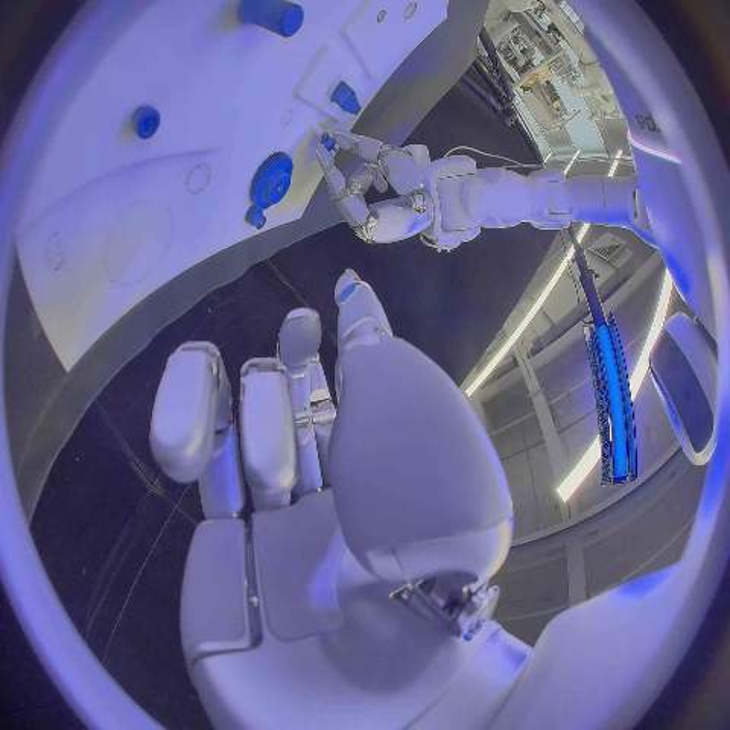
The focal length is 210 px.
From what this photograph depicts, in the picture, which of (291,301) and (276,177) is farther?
(291,301)

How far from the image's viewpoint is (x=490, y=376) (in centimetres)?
268.3

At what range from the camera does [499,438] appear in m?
2.25

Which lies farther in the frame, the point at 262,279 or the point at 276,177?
the point at 262,279

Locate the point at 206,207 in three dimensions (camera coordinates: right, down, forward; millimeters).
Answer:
(-147, -121, 145)

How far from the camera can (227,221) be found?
0.19 m

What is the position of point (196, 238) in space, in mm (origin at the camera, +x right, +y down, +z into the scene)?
(-167, -105, 160)

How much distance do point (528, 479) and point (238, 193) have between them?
109.24 inches

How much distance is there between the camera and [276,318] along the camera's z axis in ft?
2.57

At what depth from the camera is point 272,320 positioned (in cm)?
77.3

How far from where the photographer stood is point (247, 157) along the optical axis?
0.474ft

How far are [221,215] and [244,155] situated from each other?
59 millimetres

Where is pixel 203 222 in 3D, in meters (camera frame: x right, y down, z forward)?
(-0.156, -0.114, 0.154)

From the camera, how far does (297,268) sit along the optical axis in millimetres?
834

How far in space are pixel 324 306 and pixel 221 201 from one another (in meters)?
0.76

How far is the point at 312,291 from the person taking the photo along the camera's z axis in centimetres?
88.2

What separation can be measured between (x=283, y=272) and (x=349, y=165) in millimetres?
565

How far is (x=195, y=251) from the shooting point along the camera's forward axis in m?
0.17

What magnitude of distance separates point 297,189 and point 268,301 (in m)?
0.56

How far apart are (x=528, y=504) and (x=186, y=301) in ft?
8.92
